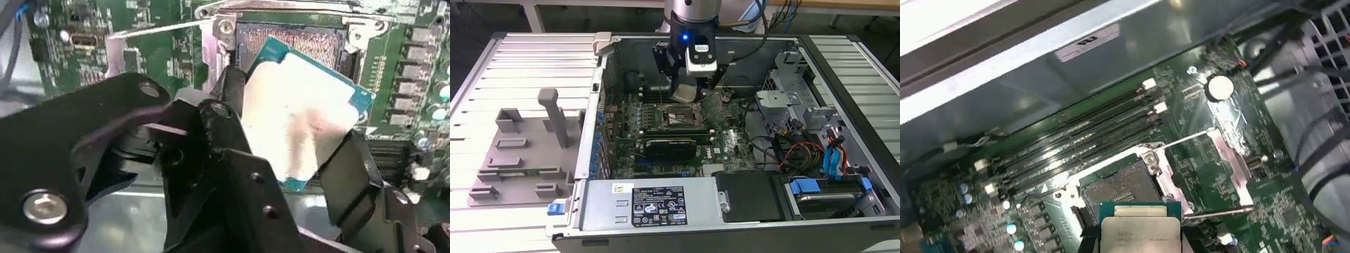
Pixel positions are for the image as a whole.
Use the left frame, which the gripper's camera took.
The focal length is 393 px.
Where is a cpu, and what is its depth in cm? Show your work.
Location: (300, 122)
Opposite edges: (244, 87), (338, 144)
Size in the image = sqrt((338 - 244)**2 + (144 - 87)**2) = 110 px
Physical size ~ 4.2 cm
Distance from the camera = focal length * physical size / size in the image = 393 * 4.2 / 110 = 15.0 cm
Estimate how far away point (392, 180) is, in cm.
26.2
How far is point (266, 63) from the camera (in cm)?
13.3
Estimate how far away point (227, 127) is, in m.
0.11
